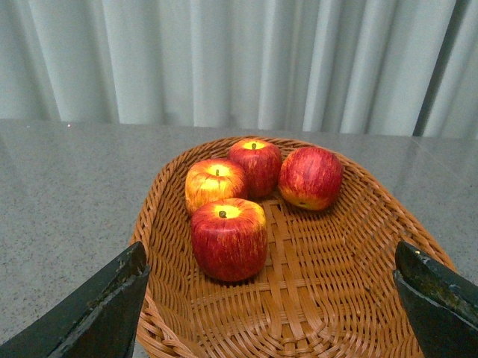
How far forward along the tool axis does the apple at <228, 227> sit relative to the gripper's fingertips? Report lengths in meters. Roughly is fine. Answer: 0.11
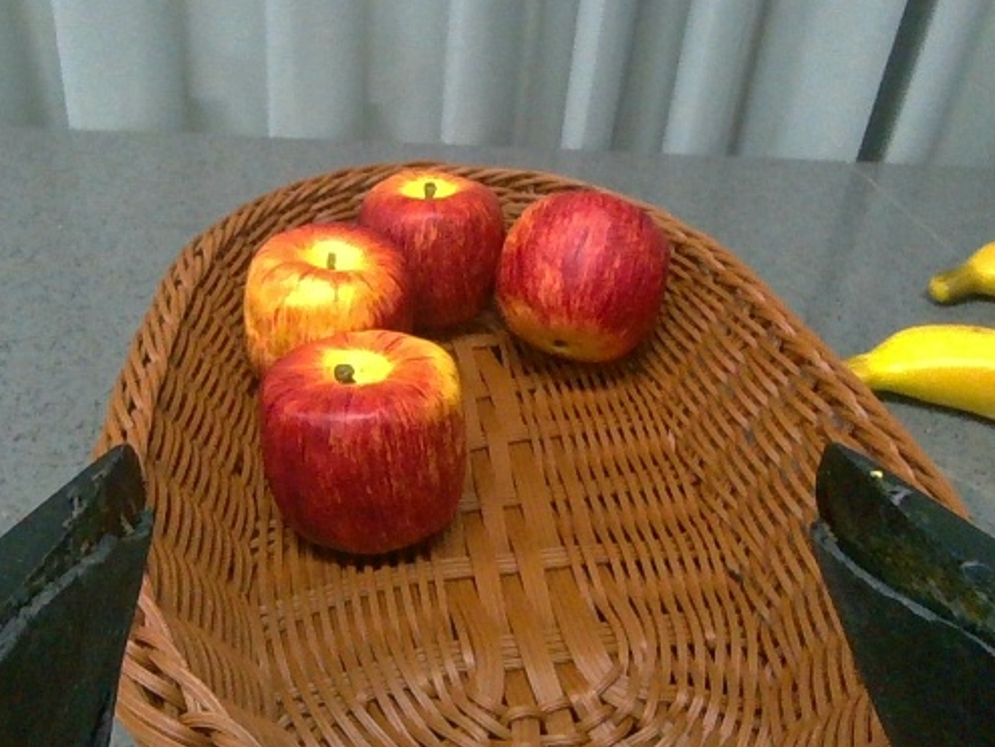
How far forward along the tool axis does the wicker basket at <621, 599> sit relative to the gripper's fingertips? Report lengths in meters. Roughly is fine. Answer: 0.09
